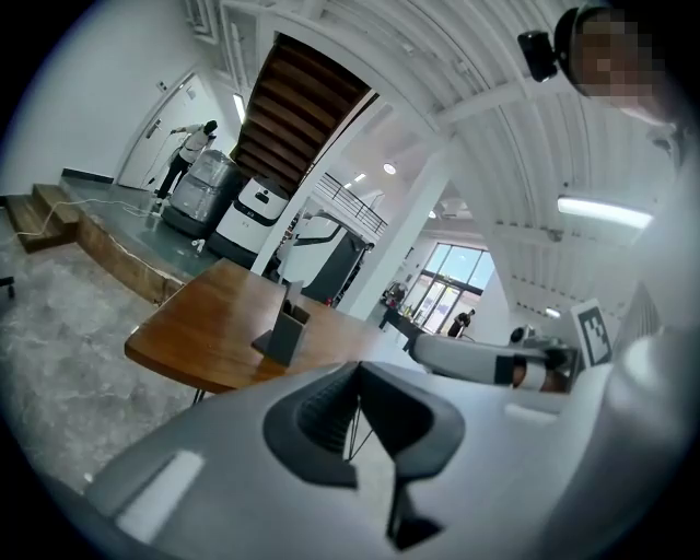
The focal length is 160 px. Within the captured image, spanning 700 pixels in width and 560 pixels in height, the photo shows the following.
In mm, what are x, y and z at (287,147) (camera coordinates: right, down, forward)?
(-979, -1987, 1979)

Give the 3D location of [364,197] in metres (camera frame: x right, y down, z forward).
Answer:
(0.526, -3.614, 6.771)

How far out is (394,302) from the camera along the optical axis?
25.409 ft

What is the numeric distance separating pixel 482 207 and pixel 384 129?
5067 millimetres

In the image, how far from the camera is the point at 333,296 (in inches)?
68.94

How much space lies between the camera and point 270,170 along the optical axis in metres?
2.30

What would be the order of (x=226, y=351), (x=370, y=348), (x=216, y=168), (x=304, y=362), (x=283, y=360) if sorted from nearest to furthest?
(x=226, y=351) → (x=283, y=360) → (x=304, y=362) → (x=370, y=348) → (x=216, y=168)

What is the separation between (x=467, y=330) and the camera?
15.848 feet

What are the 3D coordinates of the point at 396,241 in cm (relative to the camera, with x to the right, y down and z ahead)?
(37.7, -33.4, 137.7)

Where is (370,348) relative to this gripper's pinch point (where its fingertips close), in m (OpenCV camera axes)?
(0.064, 0.230, 0.541)

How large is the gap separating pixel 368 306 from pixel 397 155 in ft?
21.44

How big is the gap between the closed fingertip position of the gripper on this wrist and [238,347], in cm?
28.8

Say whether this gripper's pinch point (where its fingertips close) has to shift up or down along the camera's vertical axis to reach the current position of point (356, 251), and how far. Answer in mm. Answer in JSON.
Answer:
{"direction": "up", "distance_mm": 360}

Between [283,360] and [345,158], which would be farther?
[345,158]

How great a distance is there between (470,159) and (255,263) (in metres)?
2.63

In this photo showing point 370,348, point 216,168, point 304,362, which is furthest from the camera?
point 216,168

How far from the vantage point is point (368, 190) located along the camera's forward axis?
6.58 meters

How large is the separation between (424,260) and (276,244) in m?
8.45

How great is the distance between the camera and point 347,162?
18.853ft

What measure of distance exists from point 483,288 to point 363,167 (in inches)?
264.35

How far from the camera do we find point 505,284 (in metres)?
3.15

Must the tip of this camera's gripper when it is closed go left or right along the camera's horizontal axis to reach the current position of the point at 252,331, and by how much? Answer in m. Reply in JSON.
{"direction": "left", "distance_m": 0.237}

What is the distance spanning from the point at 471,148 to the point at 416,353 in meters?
2.37

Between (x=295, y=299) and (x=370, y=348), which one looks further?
(x=370, y=348)

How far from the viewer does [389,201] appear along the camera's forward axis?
6.83m

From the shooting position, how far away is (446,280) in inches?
270.57

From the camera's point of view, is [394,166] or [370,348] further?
[394,166]
